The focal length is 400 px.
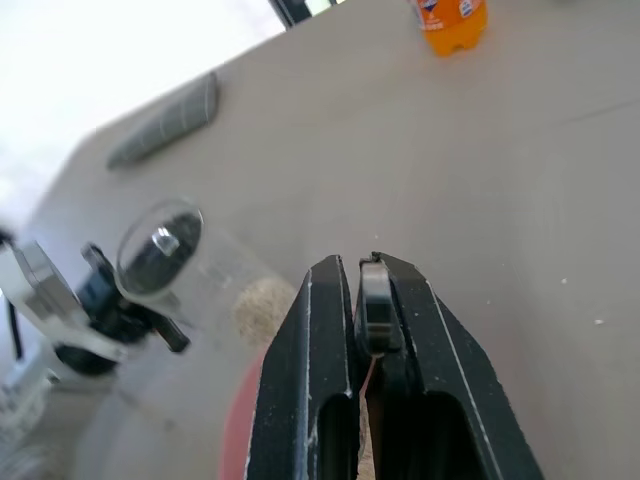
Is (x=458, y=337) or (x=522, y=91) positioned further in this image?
(x=522, y=91)

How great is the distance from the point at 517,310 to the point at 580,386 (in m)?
0.049

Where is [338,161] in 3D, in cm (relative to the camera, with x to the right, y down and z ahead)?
(2.3, -7.8, 39.1)

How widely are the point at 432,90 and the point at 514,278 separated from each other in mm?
220

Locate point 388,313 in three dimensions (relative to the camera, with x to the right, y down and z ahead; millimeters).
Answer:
(12, 12, 66)

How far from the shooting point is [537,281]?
0.760ft

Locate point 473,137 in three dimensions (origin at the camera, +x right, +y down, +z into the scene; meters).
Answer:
(0.129, -0.083, 0.320)

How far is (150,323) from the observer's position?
0.975 ft

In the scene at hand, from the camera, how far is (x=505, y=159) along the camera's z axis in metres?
0.292

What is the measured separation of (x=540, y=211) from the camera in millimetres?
255

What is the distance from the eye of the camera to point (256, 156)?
47.6 cm

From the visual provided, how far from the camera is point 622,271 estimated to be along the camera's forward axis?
0.212 meters

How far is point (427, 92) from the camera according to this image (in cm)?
38.3

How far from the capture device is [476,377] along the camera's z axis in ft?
0.197

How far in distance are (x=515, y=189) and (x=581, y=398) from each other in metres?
0.141

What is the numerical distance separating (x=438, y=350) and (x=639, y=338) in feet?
0.632

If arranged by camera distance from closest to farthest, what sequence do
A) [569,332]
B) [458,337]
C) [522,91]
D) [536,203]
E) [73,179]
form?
[458,337] → [569,332] → [536,203] → [522,91] → [73,179]

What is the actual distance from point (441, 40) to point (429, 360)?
40.4 centimetres

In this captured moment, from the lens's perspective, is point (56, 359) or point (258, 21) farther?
point (258, 21)

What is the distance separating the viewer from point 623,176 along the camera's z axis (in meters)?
0.241

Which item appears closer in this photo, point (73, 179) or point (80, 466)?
point (80, 466)

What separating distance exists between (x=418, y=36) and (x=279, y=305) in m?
0.344

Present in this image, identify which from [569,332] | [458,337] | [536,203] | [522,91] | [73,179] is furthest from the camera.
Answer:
[73,179]
